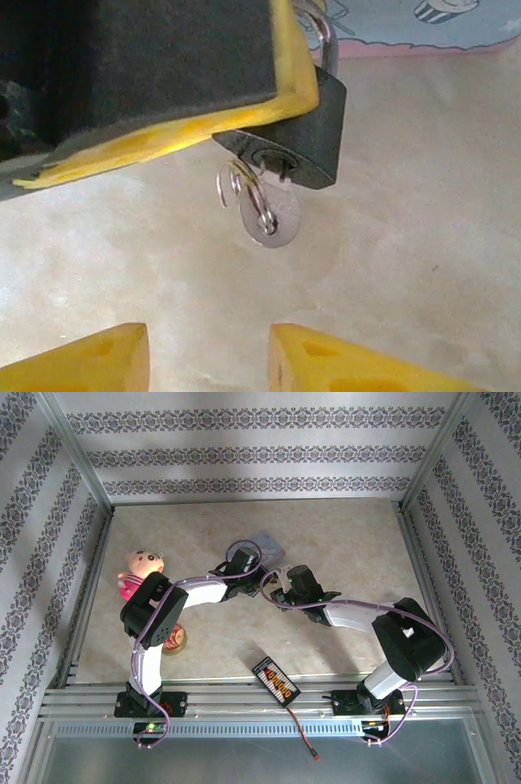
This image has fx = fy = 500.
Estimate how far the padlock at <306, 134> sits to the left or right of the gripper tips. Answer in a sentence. The sideways correction needed to align the end effector with the padlock at <306, 134> is 0.022 m to the right.
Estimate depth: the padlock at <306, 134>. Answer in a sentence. From the viewpoint of this photo, the padlock at <306, 134> is 0.110 m away.
